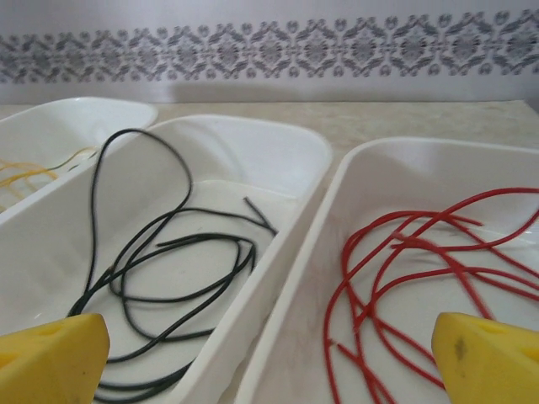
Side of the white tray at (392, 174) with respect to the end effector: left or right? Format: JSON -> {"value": "right"}
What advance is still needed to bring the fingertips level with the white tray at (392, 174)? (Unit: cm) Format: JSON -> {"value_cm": 16.3}
